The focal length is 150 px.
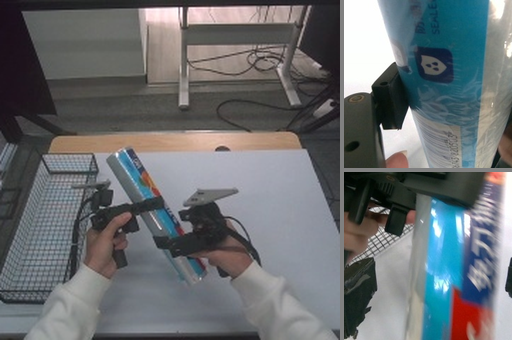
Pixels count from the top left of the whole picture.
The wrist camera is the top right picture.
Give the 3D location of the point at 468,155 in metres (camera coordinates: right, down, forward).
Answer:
(0.026, 0.045, 0.094)

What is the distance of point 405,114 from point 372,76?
16.1cm

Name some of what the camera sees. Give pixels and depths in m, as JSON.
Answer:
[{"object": "roll", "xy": [454, 70], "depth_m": 0.061}]

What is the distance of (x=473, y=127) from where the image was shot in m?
0.08

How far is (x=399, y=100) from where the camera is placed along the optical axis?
3.43 inches

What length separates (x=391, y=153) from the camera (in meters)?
0.21

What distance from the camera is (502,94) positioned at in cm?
7.0

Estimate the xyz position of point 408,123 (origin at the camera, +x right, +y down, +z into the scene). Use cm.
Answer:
(-3.2, 6.5, 25.7)

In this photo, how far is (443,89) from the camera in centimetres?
6.8

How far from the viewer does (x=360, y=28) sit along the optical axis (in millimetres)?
256

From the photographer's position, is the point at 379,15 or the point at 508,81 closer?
the point at 508,81

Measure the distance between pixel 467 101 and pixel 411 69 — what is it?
3.0 centimetres

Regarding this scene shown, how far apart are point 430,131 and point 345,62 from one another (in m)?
0.17

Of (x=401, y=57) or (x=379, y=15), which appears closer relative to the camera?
(x=401, y=57)

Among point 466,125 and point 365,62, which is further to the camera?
point 365,62

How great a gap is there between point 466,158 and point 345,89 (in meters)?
0.17

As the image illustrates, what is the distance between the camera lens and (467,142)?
0.09 metres

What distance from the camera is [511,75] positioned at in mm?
65
